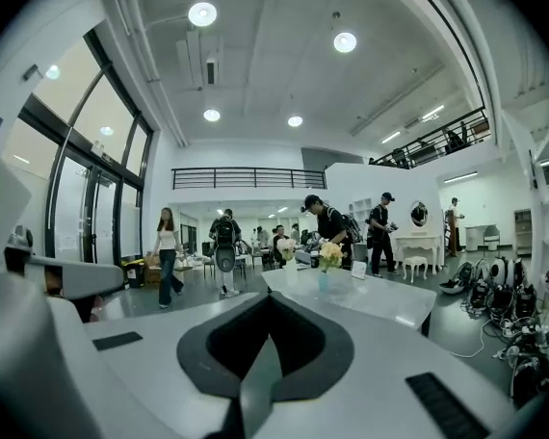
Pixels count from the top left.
I want to know how far the surface at (326, 137) is from the camera. Report lengths in centimeters.
Answer:
633 centimetres
Now determine: the surface at (148, 145) or the surface at (349, 115), which is farther from the camera?
Answer:
The surface at (349, 115)
what is distance of the surface at (156, 212) to the camera
Report lengths in centimeters.
Answer:
357 centimetres
Which is at a greater distance from the camera, the surface at (159, 264) or the surface at (193, 202)?
Answer:
The surface at (193, 202)
What distance separates the surface at (302, 125) from the camera? Report lengths in centimeters.
Answer:
606 centimetres
